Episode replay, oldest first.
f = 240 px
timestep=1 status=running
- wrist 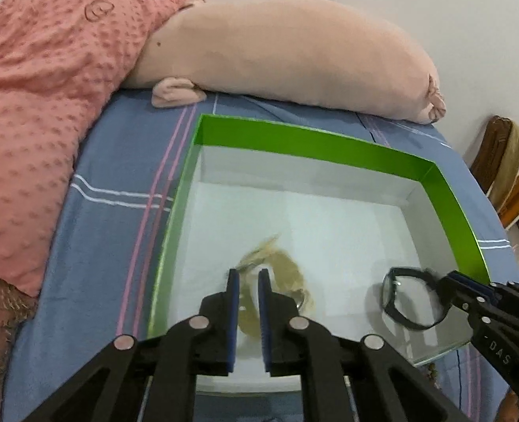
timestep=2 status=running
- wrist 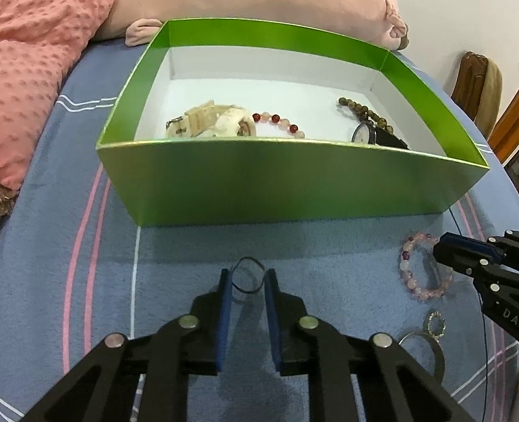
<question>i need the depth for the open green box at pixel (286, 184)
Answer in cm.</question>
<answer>about 12.4 cm</answer>
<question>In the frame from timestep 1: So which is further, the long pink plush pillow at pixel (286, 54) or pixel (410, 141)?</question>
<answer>pixel (410, 141)</answer>
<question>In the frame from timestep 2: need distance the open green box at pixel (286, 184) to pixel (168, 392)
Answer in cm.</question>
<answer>about 10.5 cm</answer>
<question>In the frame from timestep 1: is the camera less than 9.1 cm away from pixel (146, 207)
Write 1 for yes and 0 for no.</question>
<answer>0</answer>
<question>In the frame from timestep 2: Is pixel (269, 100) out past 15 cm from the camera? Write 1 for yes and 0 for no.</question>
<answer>1</answer>
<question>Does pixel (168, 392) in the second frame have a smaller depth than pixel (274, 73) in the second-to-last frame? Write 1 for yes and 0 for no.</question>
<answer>1</answer>
